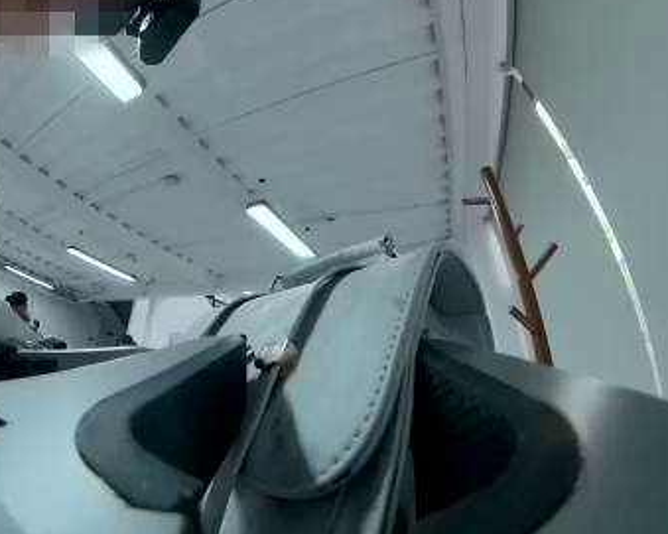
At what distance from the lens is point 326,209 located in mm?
3110

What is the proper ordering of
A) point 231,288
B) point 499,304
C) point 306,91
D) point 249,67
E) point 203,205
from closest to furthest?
point 249,67 → point 306,91 → point 499,304 → point 203,205 → point 231,288

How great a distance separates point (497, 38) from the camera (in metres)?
1.082

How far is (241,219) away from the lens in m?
3.211

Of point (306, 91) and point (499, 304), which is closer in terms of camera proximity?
point (306, 91)

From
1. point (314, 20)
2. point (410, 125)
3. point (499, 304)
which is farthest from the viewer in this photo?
point (499, 304)

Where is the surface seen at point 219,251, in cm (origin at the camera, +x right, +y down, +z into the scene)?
(-157.5, -17.8, 398.5)

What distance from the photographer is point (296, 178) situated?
2.581 meters

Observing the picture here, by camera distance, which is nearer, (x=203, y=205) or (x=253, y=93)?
(x=253, y=93)

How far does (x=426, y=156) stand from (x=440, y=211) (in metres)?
1.012

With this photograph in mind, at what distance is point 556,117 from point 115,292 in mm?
7550

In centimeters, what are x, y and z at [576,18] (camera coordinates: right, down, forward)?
(81.3, -73.5, 59.2)

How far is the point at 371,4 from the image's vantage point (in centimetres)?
117.6

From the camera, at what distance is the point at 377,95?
1.762 m

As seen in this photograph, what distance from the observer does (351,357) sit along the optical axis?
0.313 feet

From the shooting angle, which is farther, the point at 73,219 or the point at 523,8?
the point at 73,219

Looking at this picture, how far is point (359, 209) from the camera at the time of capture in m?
3.135

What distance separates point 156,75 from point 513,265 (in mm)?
2143

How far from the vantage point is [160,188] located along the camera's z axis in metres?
2.636

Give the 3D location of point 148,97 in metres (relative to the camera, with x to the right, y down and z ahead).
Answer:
(-1.279, -1.096, 1.592)

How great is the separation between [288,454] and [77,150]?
10.536ft

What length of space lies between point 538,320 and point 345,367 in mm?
650

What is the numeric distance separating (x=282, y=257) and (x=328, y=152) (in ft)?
7.054
